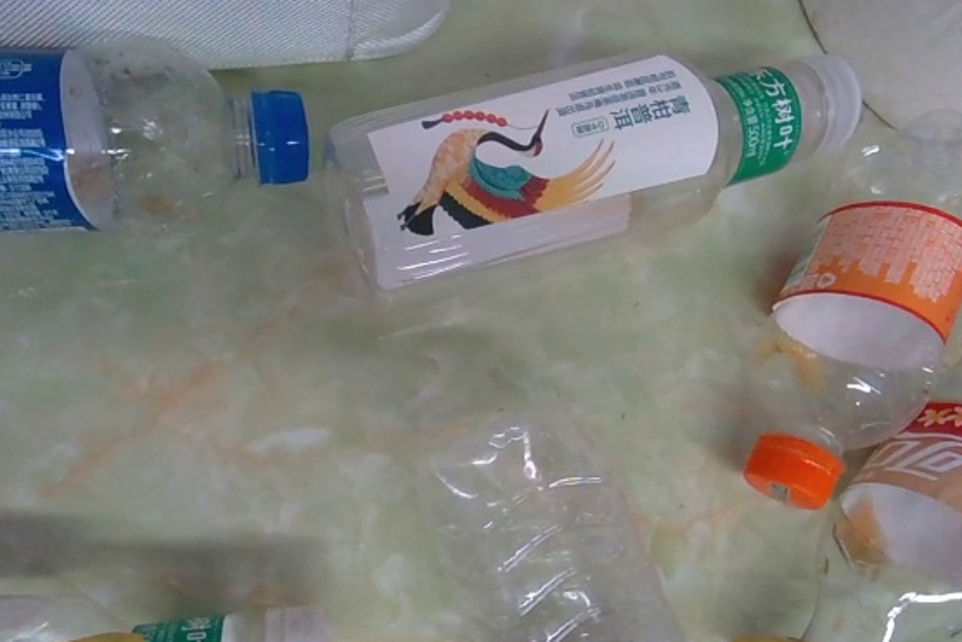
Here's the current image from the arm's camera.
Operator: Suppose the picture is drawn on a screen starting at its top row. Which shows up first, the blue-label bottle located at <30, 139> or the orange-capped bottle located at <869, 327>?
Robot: The blue-label bottle
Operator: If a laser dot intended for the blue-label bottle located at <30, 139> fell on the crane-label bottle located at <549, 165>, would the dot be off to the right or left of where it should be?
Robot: Right
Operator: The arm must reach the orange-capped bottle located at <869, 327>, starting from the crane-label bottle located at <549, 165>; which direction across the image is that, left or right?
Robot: Right
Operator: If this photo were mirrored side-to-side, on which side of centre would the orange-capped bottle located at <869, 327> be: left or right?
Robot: Left
